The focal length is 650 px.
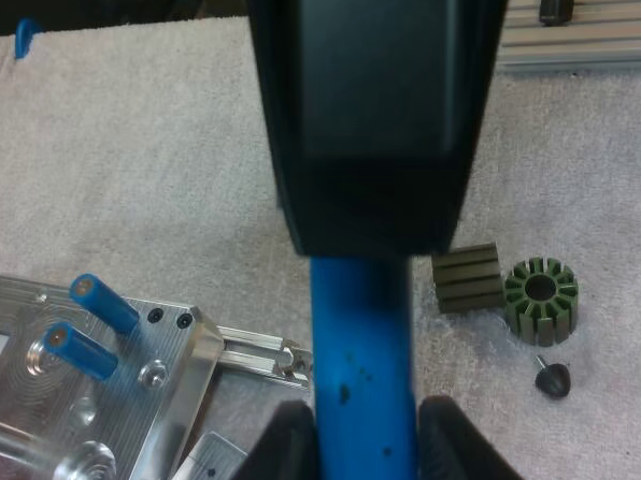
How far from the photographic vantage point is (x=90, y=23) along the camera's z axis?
1081 millimetres

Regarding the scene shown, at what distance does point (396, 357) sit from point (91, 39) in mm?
695

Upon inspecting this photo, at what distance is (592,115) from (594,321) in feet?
0.525

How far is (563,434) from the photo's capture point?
364 mm

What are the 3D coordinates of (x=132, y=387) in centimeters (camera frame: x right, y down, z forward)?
(-11.2, 8.8, 39.7)

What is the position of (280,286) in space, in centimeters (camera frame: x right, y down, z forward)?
(-2.9, 3.3, 47.2)

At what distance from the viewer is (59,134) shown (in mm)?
635

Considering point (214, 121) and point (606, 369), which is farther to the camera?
point (214, 121)

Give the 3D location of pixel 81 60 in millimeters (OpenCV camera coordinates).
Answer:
(-245, -184, 686)

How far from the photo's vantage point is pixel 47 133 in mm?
641

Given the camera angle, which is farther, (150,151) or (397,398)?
(150,151)

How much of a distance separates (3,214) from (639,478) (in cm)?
54.1

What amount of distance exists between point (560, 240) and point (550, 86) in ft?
0.437

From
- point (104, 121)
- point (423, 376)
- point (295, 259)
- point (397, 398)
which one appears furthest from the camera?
point (104, 121)

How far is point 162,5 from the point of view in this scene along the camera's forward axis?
116.7 cm

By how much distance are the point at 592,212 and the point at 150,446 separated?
12.26 inches

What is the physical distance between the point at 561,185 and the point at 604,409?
0.155 metres

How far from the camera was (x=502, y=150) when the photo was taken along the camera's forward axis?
0.474 metres

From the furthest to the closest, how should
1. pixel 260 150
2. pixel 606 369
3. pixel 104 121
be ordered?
1. pixel 104 121
2. pixel 260 150
3. pixel 606 369

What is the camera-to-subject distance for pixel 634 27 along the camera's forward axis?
0.477 metres

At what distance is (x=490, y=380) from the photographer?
39.1 cm

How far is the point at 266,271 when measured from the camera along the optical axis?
19.02 inches

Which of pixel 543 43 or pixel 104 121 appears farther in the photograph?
pixel 104 121
